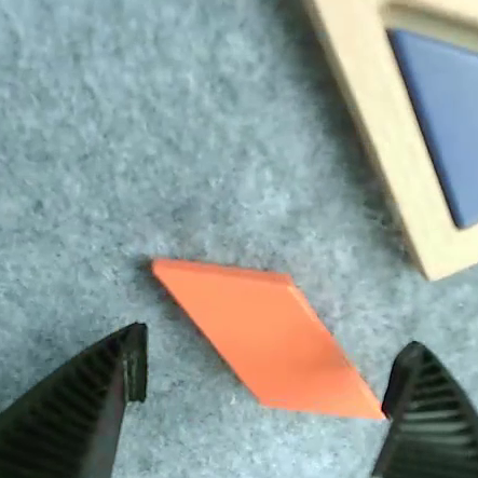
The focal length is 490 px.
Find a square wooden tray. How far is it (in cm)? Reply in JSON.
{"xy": [371, 128], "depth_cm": 10.3}
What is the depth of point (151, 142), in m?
0.110
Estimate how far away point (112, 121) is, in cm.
10.8
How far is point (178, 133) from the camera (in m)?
0.109
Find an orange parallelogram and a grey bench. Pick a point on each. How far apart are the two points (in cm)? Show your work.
Orange parallelogram: pixel (263, 332), depth ≈ 11.8 cm
Grey bench: pixel (38, 148), depth ≈ 11.0 cm
Offset across the image ≈ 6.8 cm
Depth offset = 11.8 - 11.0 = 0.8 cm
Straight-line distance = √(offset across the image² + depth offset²) = √(6.8² + 0.8²) = 6.8 cm
